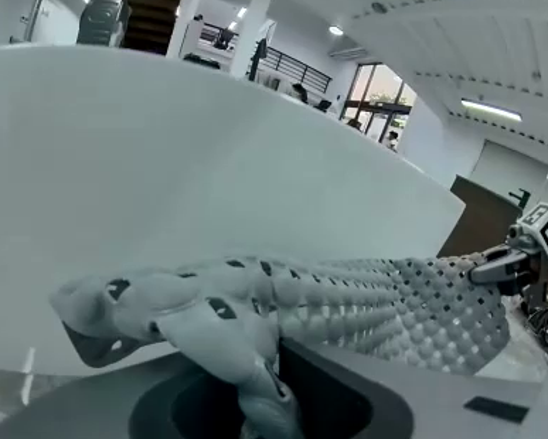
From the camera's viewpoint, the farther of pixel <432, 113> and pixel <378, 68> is pixel <378, 68>.
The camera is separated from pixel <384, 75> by 6.35 metres.
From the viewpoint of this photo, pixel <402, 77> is 3.52 metres away.
